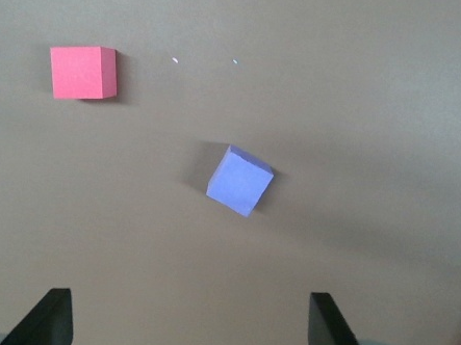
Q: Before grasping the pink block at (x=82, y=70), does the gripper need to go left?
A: yes
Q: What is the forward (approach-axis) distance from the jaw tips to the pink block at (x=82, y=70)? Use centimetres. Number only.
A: 31
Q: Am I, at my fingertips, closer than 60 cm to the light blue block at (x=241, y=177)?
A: yes
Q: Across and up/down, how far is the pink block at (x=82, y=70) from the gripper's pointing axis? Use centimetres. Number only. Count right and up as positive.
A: -14, 14
